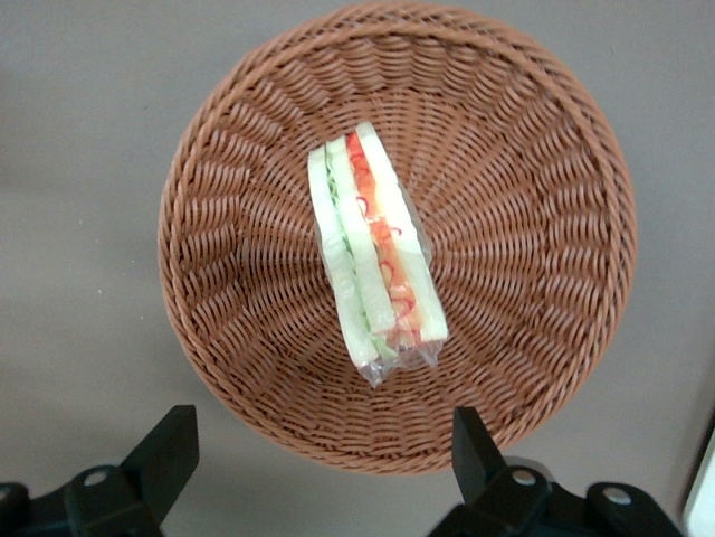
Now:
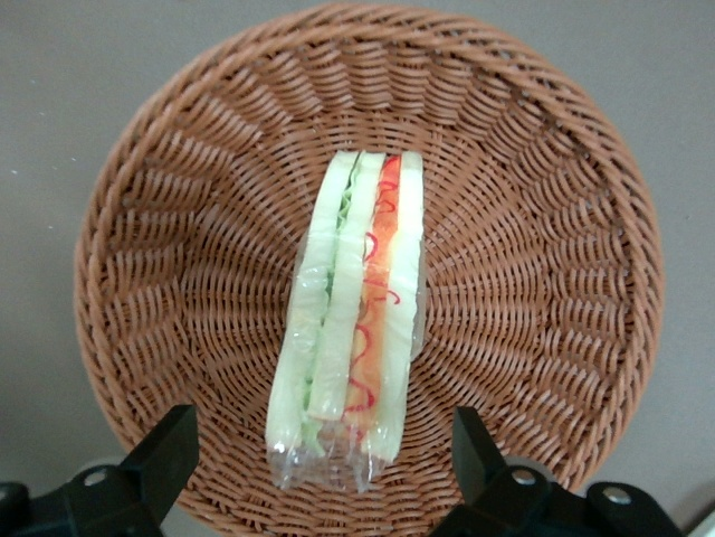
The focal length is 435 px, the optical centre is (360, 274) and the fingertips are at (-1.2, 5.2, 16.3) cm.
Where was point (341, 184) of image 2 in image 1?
[322, 174]
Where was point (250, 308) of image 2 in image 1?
[308, 301]
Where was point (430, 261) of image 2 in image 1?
[433, 208]
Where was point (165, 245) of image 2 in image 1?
[225, 286]
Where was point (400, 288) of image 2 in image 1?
[398, 222]
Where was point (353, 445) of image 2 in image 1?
[413, 339]
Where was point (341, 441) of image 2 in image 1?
[403, 339]
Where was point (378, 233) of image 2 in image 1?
[364, 193]
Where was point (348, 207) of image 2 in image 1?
[335, 187]
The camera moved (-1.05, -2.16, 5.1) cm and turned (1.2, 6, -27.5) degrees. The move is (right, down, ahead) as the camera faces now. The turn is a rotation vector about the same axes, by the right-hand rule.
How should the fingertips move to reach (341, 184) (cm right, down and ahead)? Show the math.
In image 1: (322, 174)
Lens distortion: small
Corrected for the turn = (322, 174) rotated by (-1.2, -6, 27.5) degrees = (326, 165)
Disparity in y = 165 - 184 = -19 px
Pixels from centre = 165 - 274 = -109 px
Depth = (focal length * move down - pixels from centre * move ahead) / disparity = (435 * (-2.16) - (-109) * 5.1) / (-19) = (-939.6 - (-555.9)) / (-19) = -383.7 / (-19) = 20.2 cm
Right of the camera = (x - centre x) * depth / focal length = (341 - 360) * 20.2 / 435 = -0.9 cm
Down from the camera = (y - centre y) * depth / focal length = (184 - 274) * 20.2 / 435 = -4.2 cm
From the fingertips = (right, down, depth) - fingertips = (-0.9, -4.2, 20.2) - (-1.2, 5.2, 16.3) = (0.3, -9.4, 3.9) cm
Would closing now pinch that exact spot? no
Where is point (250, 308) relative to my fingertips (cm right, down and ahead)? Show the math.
In image 1: (308, 301)
Lens distortion: small
Corrected for the turn = (308, 301) rotated by (-1.2, -6, 27.5) degrees = (254, 272)
Disparity in y = 272 - 308 = -36 px
Pixels from centre = 272 - 274 = -2 px
Depth = (focal length * move down - pixels from centre * move ahead) / disparity = (435 * (-2.16) - (-2) * 5.1) / (-36) = (-939.6 - (-10.2)) / (-36) = -929.4 / (-36) = 25.8 cm
Right of the camera = (x - centre x) * depth / focal length = (250 - 360) * 25.8 / 435 = -6.5 cm
Down from the camera = (y - centre y) * depth / focal length = (308 - 274) * 25.8 / 435 = 2.0 cm
From the fingertips = (right, down, depth) - fingertips = (-6.5, 2.0, 25.8) - (-1.2, 5.2, 16.3) = (-5.3, -3.2, 9.5) cm
Would closing now pinch that exact spot? no
